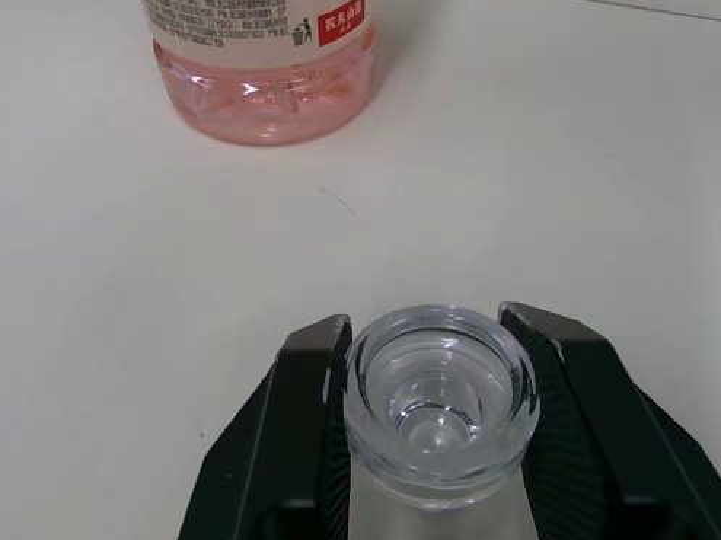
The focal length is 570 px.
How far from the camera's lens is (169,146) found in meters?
0.156

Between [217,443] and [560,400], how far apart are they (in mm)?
42

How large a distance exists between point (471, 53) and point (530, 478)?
14.2cm

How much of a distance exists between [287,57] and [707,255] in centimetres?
11.0

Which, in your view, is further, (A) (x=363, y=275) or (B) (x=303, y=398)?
(A) (x=363, y=275)

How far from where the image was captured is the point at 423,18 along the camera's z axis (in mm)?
195

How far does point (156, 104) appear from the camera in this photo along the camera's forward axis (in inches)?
6.62

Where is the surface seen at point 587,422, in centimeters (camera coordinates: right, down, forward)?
(2.6, 1.7, 6.4)

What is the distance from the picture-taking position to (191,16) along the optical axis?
0.441 ft

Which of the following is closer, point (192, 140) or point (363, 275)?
point (363, 275)

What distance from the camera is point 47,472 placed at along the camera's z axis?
100 mm

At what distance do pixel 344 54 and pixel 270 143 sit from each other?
0.101 feet

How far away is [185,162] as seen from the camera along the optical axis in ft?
0.501

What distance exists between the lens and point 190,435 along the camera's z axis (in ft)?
0.340

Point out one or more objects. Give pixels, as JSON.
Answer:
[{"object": "clear stopper", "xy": [440, 400]}]

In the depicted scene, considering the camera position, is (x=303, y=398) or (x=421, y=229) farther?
(x=421, y=229)

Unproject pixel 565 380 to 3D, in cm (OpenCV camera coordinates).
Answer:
(2.6, 1.4, 7.0)

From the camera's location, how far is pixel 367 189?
0.477 feet
